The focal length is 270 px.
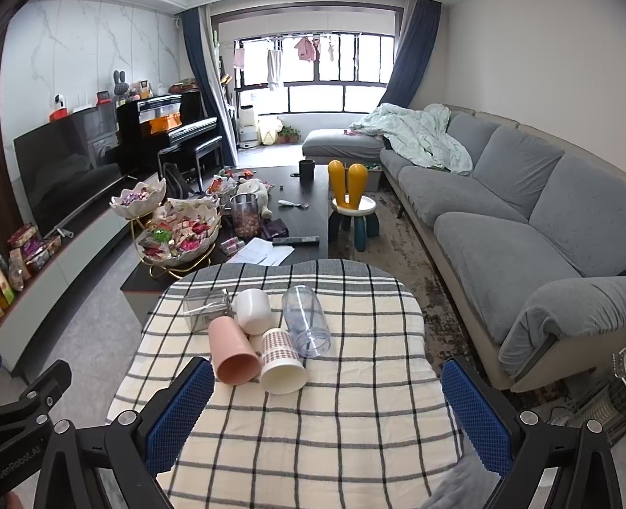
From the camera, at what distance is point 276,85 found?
384.8 cm

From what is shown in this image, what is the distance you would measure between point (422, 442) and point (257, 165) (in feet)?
11.82

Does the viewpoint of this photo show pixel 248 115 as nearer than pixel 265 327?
No

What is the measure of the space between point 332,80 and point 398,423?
16.303 feet

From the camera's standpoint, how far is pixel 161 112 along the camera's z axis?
7.422 ft

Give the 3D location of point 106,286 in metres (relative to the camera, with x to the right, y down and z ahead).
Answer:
(-1.363, 0.171, 1.419)

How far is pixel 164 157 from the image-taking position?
224.4cm

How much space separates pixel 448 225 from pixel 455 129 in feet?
5.21

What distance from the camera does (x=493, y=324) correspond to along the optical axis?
0.68m

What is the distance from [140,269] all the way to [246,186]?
0.58 m

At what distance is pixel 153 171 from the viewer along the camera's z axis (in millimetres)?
2159

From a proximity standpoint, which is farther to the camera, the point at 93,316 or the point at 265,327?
the point at 93,316

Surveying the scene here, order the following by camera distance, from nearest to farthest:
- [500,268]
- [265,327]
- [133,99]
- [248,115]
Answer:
1. [265,327]
2. [500,268]
3. [133,99]
4. [248,115]

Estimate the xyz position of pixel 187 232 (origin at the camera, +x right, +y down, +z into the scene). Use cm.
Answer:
(-40.4, -7.7, 82.0)

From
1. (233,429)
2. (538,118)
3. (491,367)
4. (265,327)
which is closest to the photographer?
(233,429)

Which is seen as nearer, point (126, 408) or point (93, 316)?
point (126, 408)

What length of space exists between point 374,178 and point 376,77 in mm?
2952

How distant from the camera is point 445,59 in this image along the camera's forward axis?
246.6cm

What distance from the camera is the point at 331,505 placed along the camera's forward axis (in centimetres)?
24.1

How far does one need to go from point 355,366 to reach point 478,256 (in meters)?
0.69

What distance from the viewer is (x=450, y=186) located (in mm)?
1393

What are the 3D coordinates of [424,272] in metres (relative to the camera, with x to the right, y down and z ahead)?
(0.617, 0.095, 1.428)

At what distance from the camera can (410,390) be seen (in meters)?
0.39
